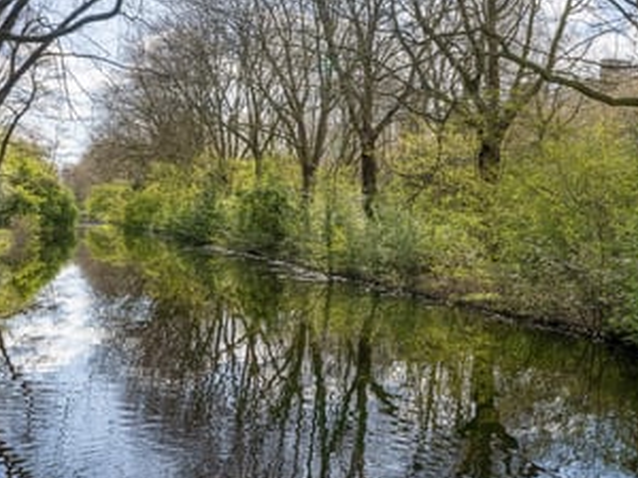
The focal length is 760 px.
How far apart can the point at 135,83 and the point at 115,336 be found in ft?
105

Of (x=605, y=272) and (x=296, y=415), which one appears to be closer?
(x=296, y=415)

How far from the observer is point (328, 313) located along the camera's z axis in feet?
48.6

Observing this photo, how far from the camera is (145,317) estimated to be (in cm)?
1384

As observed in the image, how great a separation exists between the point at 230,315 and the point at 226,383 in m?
5.28

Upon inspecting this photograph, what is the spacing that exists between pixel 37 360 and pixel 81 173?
72.9 m

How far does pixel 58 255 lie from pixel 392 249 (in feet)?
49.3

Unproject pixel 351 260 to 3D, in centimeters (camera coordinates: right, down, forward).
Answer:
(88, 54, 1973)

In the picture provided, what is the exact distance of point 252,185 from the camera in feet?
90.4

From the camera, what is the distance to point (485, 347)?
11.5 metres

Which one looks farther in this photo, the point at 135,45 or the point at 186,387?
the point at 135,45

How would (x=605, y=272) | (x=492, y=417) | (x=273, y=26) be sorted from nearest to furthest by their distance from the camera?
(x=492, y=417), (x=605, y=272), (x=273, y=26)

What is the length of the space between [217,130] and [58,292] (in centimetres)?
2131

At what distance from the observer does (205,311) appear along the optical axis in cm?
1477

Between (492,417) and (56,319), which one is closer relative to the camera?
(492,417)

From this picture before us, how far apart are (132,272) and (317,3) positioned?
937 cm

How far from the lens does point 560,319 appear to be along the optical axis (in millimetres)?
12851

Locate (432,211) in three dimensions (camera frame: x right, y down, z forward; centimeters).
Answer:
(279, -69, 1835)

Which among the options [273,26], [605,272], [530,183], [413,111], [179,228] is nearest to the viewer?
[605,272]

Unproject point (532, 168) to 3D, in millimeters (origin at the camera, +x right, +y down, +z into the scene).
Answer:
(4147, -1369, 14472)

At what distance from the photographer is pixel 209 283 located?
63.7ft

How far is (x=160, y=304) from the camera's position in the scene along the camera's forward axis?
15.5m

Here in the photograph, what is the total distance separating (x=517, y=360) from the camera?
1060 centimetres
